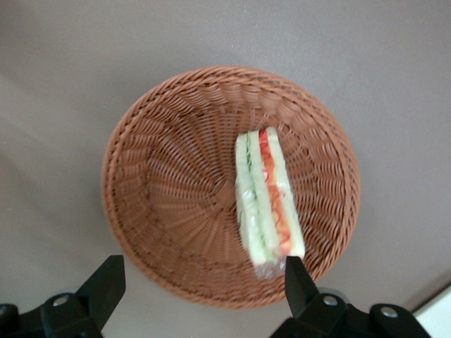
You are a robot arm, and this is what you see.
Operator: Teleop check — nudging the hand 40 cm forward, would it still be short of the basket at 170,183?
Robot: no
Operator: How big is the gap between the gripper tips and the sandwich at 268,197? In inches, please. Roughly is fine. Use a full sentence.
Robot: The gap between the jaw tips and the sandwich at 268,197 is about 5 in.
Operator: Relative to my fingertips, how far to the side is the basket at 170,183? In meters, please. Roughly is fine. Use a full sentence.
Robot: The lateral move that lines the hand up with the basket at 170,183 is 0.06 m left.
